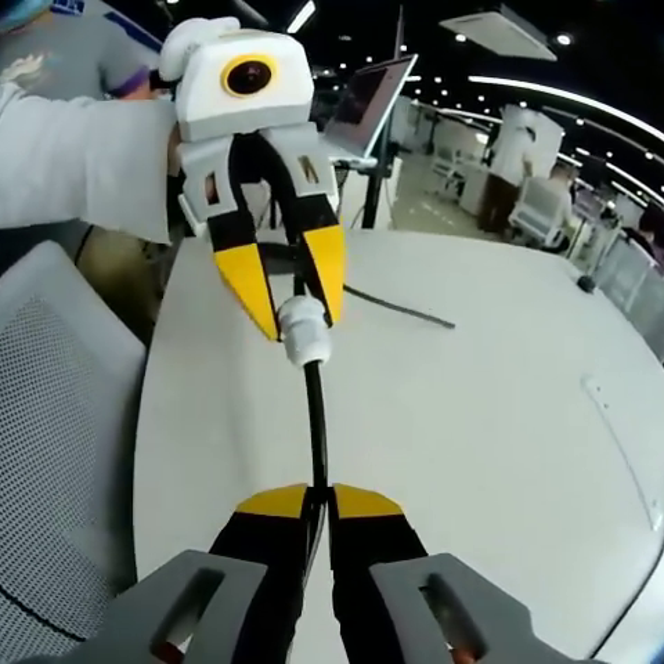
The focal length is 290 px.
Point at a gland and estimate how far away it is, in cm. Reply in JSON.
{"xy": [305, 329], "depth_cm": 12.3}
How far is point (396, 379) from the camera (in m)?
0.291
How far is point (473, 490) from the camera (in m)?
0.204
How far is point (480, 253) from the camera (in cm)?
56.3
